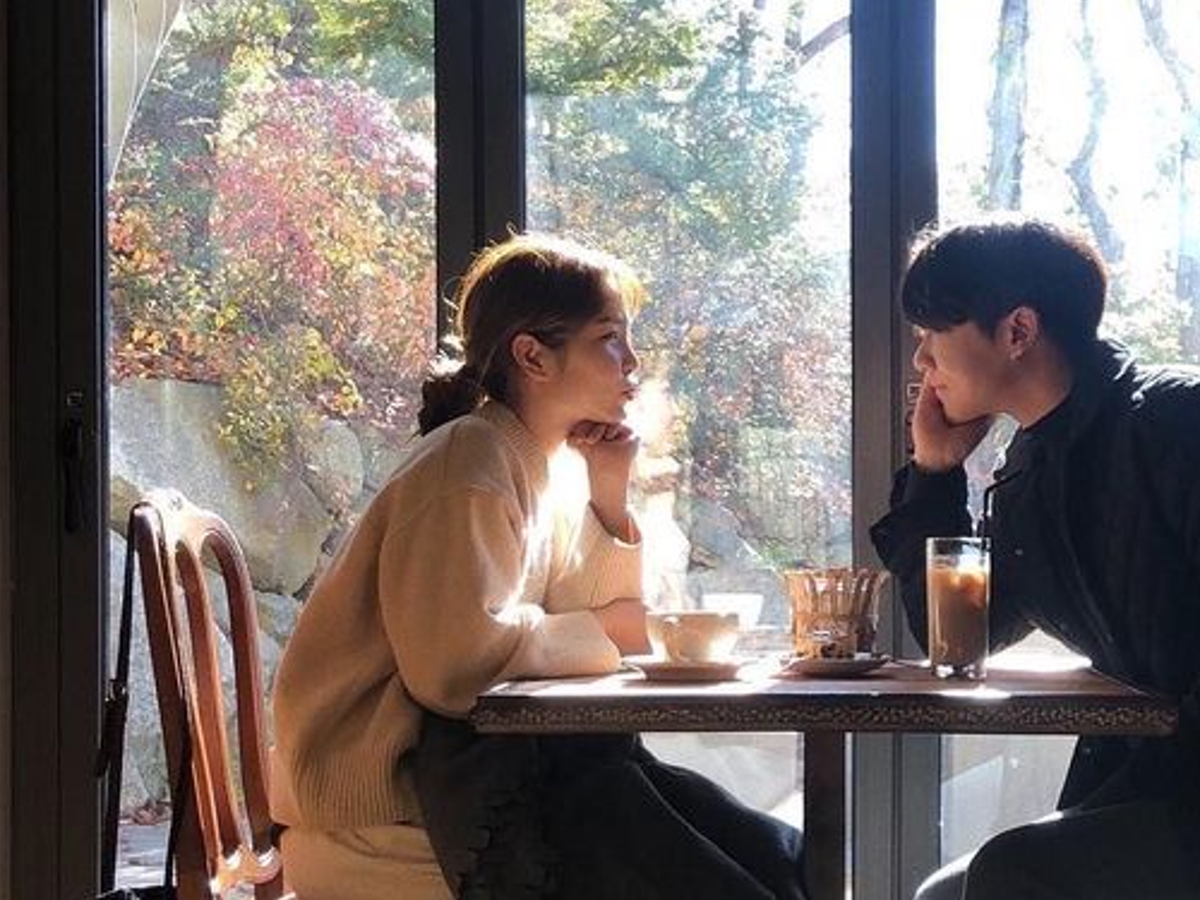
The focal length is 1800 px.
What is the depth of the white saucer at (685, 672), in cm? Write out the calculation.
Endpoints: (629, 663), (742, 670)
Real size ~ 12.5 cm
Apparent size = sqrt((742 - 629)**2 + (670 - 663)**2) = 113 px
Depth = focal length * real size / apparent size = 1800 * 12.5 / 113 = 199.1 cm
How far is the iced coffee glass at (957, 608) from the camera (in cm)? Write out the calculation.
Endpoints: (957, 537), (957, 678)
Real size ~ 15.9 cm
Apparent size = 678 - 537 = 141 px
Depth = focal length * real size / apparent size = 1800 * 15.9 / 141 = 203.0 cm
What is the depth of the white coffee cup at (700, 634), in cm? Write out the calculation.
Endpoints: (650, 637), (740, 634)
Real size ~ 10.4 cm
Apparent size = sqrt((740 - 650)**2 + (637 - 634)**2) = 90 px
Depth = focal length * real size / apparent size = 1800 * 10.4 / 90 = 208.0 cm
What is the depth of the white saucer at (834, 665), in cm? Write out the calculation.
Endpoints: (783, 666), (887, 663)
Real size ~ 11.8 cm
Apparent size = sqrt((887 - 783)**2 + (666 - 663)**2) = 104 px
Depth = focal length * real size / apparent size = 1800 * 11.8 / 104 = 204.2 cm
